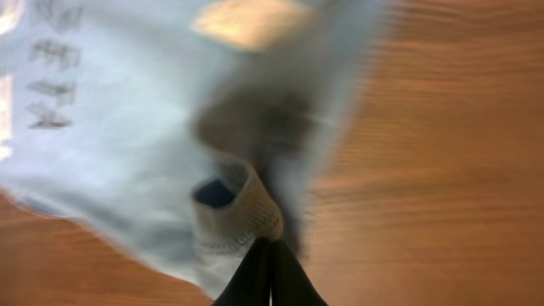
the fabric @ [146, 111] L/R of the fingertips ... left
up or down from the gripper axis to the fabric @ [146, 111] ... up
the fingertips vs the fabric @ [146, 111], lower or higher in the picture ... lower
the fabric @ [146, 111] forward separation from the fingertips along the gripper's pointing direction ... 0.061 meters
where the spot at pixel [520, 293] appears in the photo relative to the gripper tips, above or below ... below
